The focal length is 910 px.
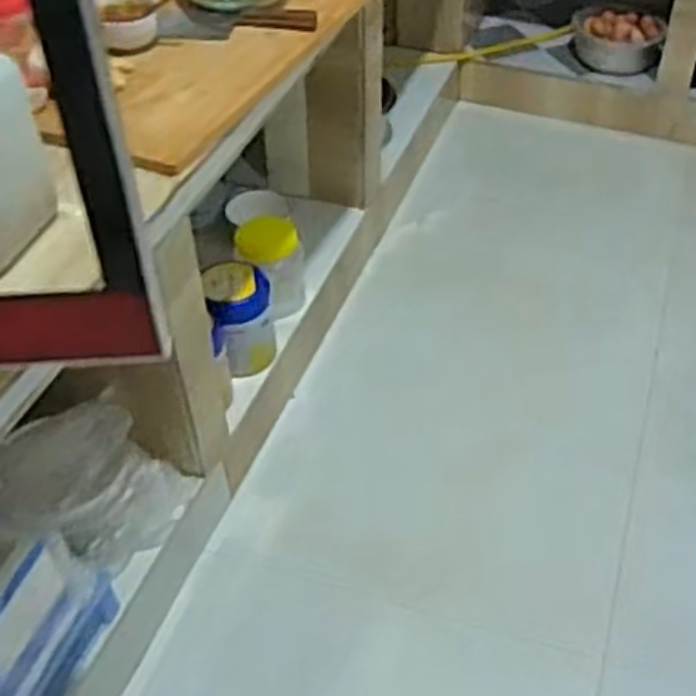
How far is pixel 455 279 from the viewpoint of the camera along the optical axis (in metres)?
2.26

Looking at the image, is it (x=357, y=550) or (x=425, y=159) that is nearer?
(x=357, y=550)

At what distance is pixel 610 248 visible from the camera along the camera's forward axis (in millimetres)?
2247

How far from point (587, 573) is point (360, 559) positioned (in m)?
0.39

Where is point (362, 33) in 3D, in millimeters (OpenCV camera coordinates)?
(32, -588, 1720)

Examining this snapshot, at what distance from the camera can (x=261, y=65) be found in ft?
4.40

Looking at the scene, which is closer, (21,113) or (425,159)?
(21,113)

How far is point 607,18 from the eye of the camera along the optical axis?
2355 mm

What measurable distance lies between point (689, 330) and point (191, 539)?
4.368 feet

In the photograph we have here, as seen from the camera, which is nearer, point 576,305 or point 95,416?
point 95,416

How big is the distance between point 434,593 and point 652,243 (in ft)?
3.82

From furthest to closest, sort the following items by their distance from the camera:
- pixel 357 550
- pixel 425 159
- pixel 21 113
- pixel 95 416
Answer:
1. pixel 425 159
2. pixel 357 550
3. pixel 95 416
4. pixel 21 113

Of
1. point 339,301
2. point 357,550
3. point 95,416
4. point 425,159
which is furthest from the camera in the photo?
point 425,159

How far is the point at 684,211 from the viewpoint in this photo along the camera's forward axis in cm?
219.8

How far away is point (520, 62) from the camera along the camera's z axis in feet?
8.13

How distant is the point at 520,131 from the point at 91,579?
1476 mm

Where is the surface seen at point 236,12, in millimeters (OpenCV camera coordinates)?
(-163, -504, 1407)

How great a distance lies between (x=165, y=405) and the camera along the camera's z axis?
1370mm

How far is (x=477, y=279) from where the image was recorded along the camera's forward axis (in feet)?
7.43

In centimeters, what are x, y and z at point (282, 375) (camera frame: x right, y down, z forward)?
(-11.5, 5.1, 171.0)

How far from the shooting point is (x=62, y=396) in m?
1.32

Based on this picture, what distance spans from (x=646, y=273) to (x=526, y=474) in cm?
79.4

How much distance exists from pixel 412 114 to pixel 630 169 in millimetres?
562
